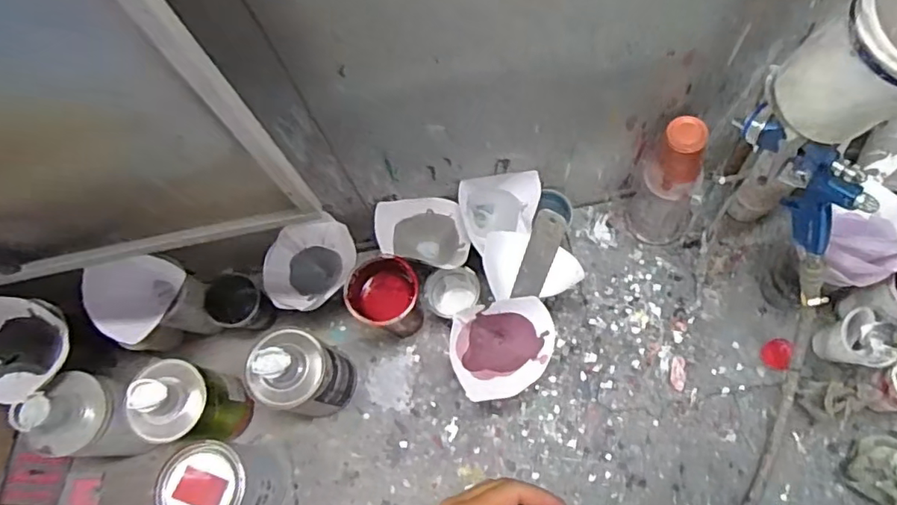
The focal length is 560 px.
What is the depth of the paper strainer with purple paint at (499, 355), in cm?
67.0
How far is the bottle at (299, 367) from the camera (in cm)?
73.2
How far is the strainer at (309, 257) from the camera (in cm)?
75.5
